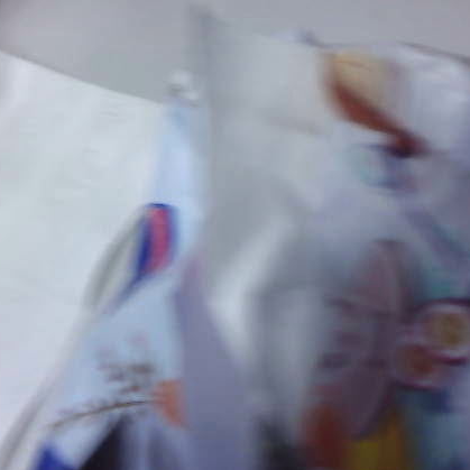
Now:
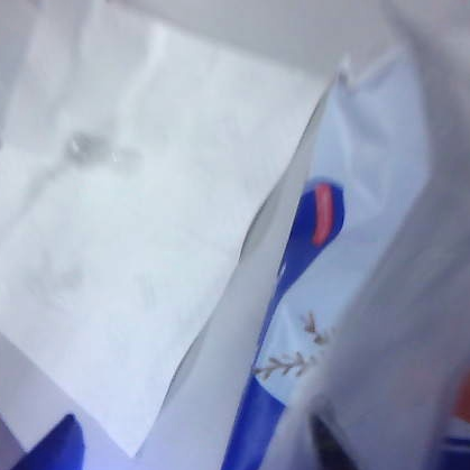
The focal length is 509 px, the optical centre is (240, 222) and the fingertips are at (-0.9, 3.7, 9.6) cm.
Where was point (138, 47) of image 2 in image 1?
out of view
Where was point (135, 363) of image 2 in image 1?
out of view
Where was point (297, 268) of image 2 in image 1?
[117, 301]
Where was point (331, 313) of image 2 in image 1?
[137, 347]
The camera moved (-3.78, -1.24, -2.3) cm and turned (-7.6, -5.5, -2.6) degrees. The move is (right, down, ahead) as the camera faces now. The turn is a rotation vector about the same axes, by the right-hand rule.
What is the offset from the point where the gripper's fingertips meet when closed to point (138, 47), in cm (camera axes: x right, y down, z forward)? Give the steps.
In image 1: out of view, so can't triangulate
Estimated depth ≈ 28.7 cm
Right of the camera = (x − centre x) × depth / focal length = (138 − 240) × 28.7 / 509 = -5.8 cm
Down from the camera = (y − centre y) × depth / focal length = (47 − 222) × 28.7 / 509 = -9.9 cm
Offset = (right, down, depth) − fingertips = (-5.8, -9.9, 28.7) − (-0.9, 3.7, 9.6) = (-4.9, -13.6, 19.1) cm
Is that point where the fingertips would close? no
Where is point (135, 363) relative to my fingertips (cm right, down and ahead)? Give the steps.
In image 1: out of view, so can't triangulate
Estimated depth ≈ 23.2 cm
Right of the camera = (x − centre x) × depth / focal length = (135 − 240) × 23.2 / 509 = -4.8 cm
Down from the camera = (y − centre y) × depth / focal length = (363 − 222) × 23.2 / 509 = 6.4 cm
Offset = (right, down, depth) − fingertips = (-4.8, 6.4, 23.2) − (-0.9, 3.7, 9.6) = (-3.9, 2.7, 13.6) cm
Is that point where the fingertips would close? no
